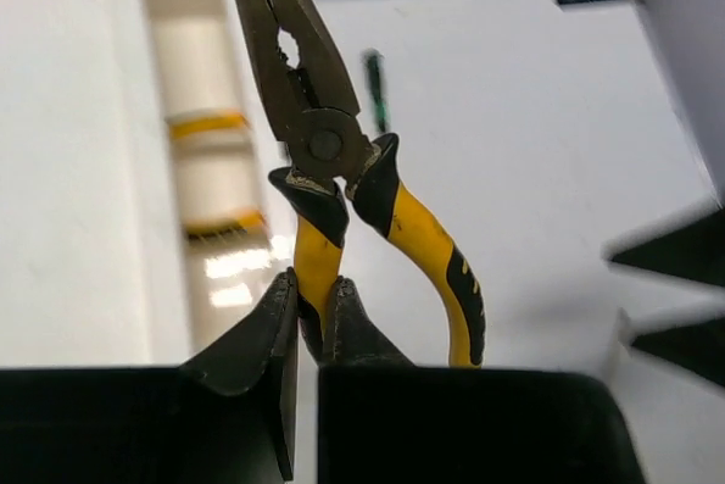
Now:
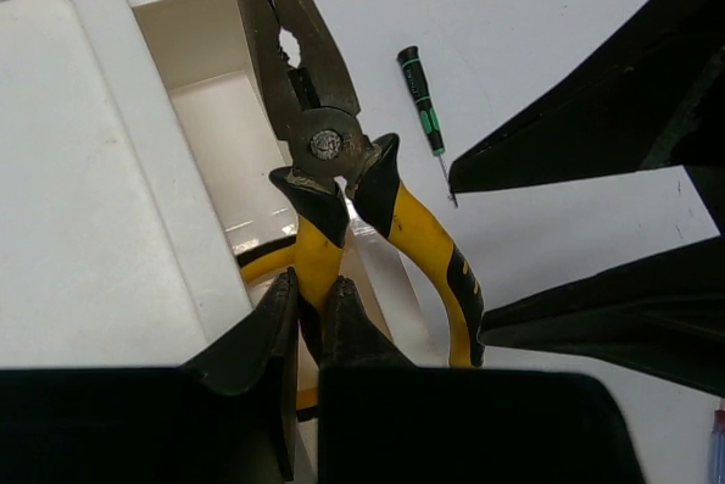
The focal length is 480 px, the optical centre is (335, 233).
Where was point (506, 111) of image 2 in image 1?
[448, 118]
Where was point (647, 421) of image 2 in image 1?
hidden
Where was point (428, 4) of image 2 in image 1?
[398, 25]
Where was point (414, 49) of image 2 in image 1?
[374, 51]
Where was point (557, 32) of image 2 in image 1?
[503, 64]
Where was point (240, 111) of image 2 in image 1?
[208, 42]
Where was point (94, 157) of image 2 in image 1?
[88, 10]
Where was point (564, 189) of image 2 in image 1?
[488, 188]
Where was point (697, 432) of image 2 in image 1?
hidden
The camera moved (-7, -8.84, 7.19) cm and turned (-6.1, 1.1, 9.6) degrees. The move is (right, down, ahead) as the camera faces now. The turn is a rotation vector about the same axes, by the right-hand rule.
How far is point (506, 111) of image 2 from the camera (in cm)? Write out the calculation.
In image 1: (448, 118)
Lens distortion: small
With the camera's turn undone = (448, 118) rotated by (6.1, -1.1, -9.6) degrees = (416, 46)
Parallax in x = 416 − 506 = -90 px
Pixels from centre = 416 − 335 = 81 px
Depth = (focal length × move right − pixels from centre × move ahead) / parallax = (480 × (-7) − 81 × 7.19) / (-90) = (-3360 − 582.39) / (-90) = -3942.39 / (-90) = 43.8 cm
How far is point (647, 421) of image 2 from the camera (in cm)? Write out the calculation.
In image 1: hidden, so can't triangulate
Depth ≈ 41.6 cm
